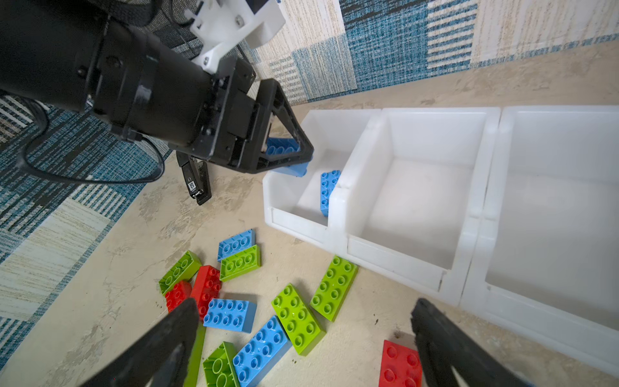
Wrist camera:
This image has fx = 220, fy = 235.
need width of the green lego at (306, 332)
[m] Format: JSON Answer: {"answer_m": 0.033}
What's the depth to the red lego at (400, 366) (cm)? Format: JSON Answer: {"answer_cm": 18.5}
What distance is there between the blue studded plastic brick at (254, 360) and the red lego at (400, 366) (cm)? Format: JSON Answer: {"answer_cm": 14.7}
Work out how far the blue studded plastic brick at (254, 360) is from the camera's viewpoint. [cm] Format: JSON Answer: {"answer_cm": 23.2}
